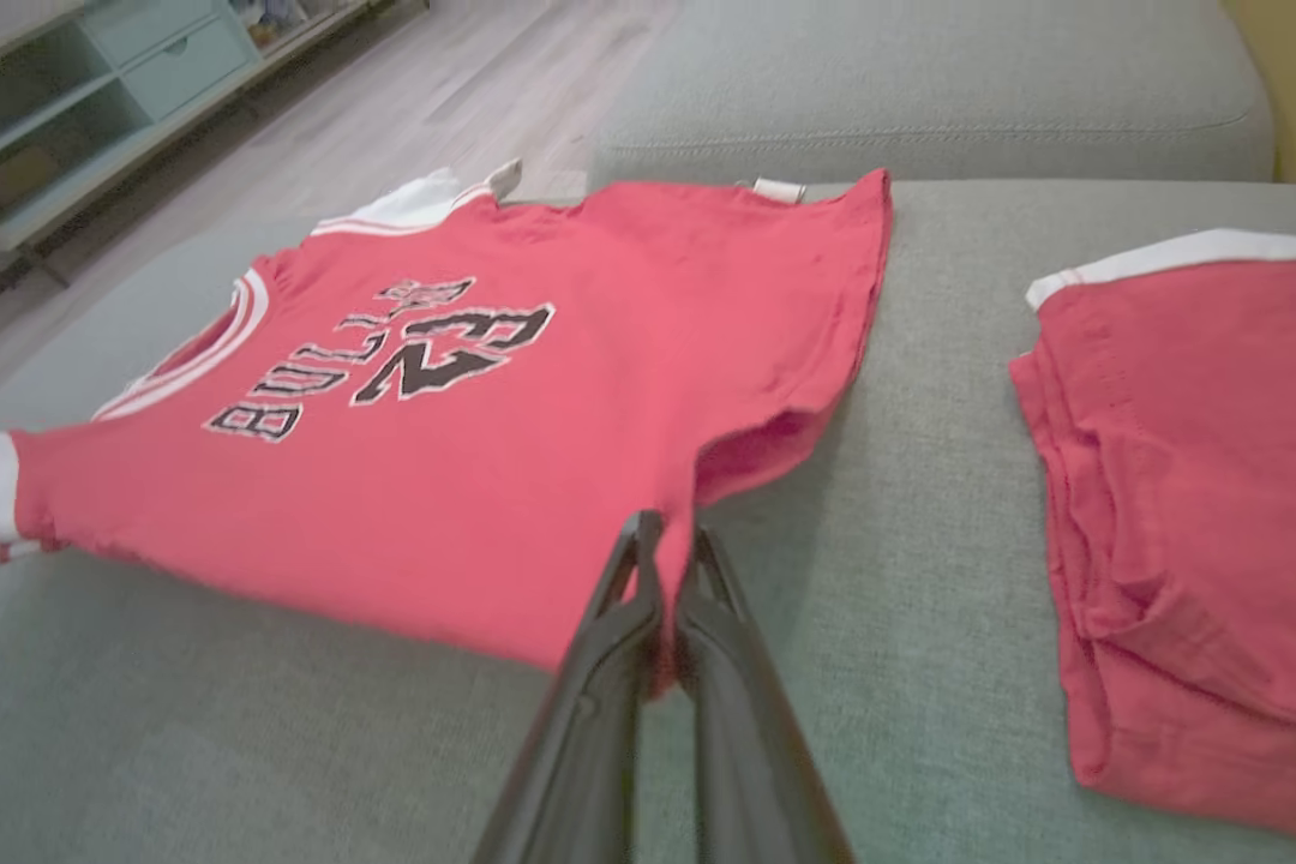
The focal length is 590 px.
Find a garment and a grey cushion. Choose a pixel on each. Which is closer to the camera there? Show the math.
Garment: at (1222, 376), depth ≈ 17.1 cm
Grey cushion: at (811, 91), depth ≈ 48.0 cm
Depths: 17.1 < 48.0
Closer to the camera: garment
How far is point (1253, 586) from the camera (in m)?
0.144
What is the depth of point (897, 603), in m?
0.186
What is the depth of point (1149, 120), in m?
0.396
